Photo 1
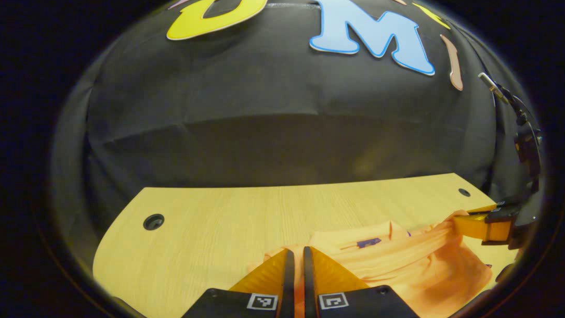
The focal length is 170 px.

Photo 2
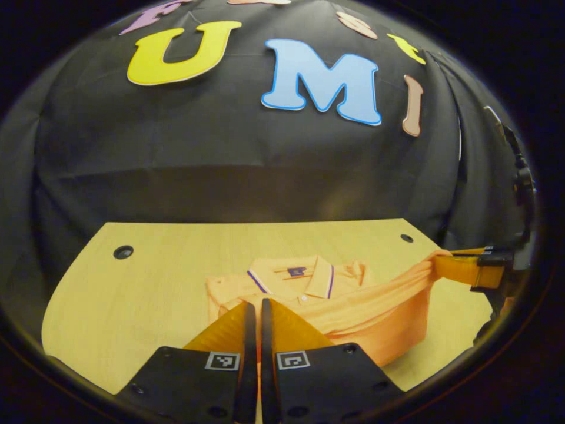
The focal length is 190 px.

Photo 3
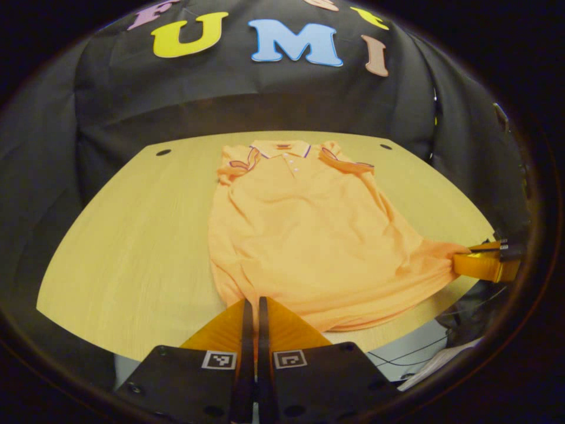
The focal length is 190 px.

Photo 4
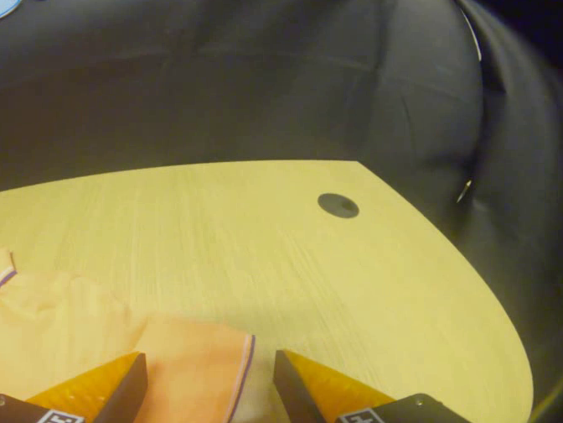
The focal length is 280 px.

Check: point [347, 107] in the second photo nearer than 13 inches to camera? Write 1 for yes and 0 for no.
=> 0
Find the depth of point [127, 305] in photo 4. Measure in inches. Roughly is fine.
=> 6
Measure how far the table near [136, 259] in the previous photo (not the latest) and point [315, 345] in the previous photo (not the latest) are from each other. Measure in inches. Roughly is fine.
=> 11
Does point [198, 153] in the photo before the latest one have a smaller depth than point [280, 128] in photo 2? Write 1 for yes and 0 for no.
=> 0
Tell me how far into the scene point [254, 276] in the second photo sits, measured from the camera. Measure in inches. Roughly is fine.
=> 14
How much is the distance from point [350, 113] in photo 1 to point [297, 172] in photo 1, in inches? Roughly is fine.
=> 8
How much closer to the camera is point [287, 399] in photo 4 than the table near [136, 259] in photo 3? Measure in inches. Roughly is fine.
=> 5
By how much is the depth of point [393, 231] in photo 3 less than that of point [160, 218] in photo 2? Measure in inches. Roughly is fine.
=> 8
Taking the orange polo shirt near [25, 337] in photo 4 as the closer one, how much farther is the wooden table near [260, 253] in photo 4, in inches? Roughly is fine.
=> 5
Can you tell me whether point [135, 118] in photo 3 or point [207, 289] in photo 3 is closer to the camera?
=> point [207, 289] in photo 3
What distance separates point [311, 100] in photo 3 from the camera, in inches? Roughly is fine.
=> 26
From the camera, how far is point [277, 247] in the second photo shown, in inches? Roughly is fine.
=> 19
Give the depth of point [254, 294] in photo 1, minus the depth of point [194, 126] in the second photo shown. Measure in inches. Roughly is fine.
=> -13
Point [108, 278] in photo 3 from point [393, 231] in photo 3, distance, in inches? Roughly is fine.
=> 19
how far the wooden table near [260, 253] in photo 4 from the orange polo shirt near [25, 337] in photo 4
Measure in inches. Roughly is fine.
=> 8
